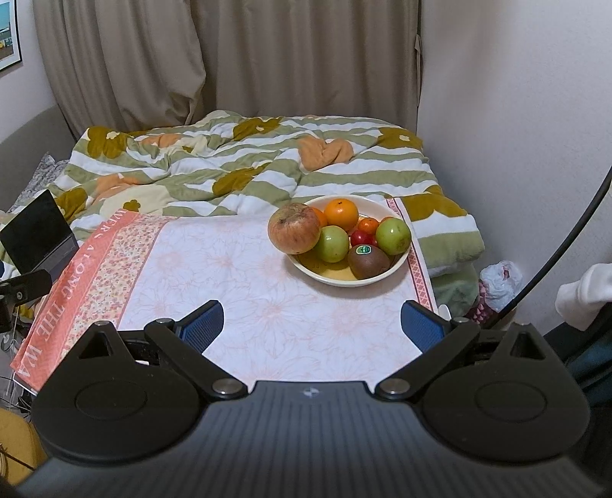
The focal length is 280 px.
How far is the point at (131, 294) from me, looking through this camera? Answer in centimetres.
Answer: 40.0 cm
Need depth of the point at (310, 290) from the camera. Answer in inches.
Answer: 16.0 in
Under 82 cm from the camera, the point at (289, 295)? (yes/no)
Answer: yes
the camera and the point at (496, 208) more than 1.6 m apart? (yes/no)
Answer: no
